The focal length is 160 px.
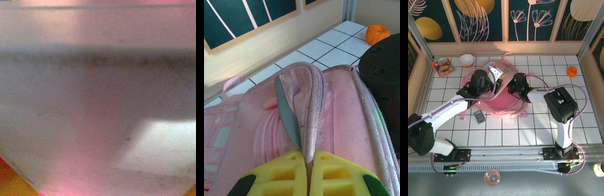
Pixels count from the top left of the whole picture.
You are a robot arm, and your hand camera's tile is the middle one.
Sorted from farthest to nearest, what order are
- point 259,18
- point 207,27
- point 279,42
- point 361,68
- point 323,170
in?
point 279,42 → point 259,18 → point 207,27 → point 361,68 → point 323,170

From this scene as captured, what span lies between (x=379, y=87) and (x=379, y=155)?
0.043 meters

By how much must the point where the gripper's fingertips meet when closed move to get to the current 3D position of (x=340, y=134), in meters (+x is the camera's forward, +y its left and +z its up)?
(0.004, -0.021, 0.013)

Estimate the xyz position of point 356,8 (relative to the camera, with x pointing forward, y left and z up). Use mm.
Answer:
(693, -238, 388)

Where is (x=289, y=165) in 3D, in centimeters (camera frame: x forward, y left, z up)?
(7.2, 0.6, -3.0)

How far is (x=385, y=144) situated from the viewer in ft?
0.281

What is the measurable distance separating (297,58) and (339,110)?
0.470 metres

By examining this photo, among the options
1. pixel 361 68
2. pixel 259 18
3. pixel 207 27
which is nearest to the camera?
pixel 361 68

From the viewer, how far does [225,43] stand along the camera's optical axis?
0.445 metres

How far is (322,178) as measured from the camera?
6.2 centimetres

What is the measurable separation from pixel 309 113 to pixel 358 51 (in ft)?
1.695

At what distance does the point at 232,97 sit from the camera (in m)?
0.444

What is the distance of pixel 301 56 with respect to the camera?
55.6 centimetres

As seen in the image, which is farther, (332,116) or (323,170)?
(332,116)

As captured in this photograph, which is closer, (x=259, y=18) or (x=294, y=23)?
(x=259, y=18)

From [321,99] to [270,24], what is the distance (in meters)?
0.485

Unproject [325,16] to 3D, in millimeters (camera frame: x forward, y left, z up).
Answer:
(657, -96, 334)

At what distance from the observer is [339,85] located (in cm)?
12.3

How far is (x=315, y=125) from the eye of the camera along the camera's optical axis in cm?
8.8

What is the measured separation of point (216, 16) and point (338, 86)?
41.7 cm

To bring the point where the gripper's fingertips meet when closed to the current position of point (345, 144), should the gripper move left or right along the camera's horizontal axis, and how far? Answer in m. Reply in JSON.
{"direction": "right", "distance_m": 0.023}

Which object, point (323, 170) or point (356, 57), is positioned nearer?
point (323, 170)

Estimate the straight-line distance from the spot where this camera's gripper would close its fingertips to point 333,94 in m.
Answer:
0.049

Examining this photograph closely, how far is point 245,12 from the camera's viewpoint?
0.443 meters

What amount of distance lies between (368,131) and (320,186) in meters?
0.049

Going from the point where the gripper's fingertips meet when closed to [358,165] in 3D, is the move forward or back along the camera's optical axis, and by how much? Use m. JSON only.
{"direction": "back", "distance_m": 0.022}

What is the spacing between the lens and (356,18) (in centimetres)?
71.6
